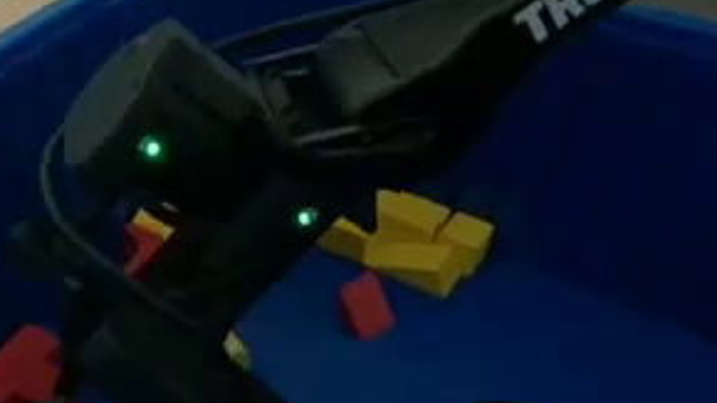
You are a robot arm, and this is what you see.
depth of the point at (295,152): 0.344 meters
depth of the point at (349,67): 0.369 meters
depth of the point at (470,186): 0.599 meters
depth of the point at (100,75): 0.361 meters
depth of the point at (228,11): 0.603 meters
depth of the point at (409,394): 0.524 meters
